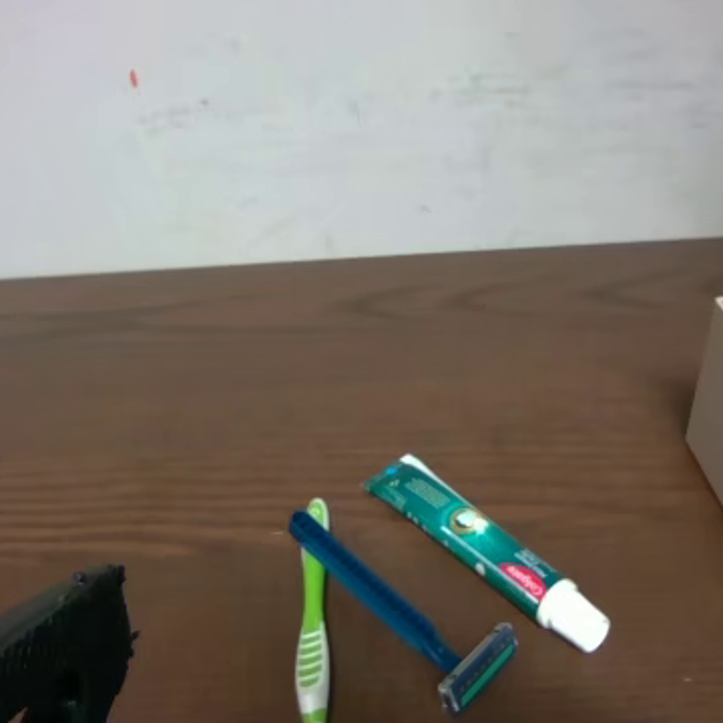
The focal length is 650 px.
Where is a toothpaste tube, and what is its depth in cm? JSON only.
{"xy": [410, 489], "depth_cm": 33.0}
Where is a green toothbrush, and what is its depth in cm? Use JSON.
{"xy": [312, 649], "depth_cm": 25.2}
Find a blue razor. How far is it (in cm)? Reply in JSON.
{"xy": [468, 671], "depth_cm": 24.7}
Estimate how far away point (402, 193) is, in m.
0.583
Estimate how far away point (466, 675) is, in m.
0.246
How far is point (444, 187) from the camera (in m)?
0.581
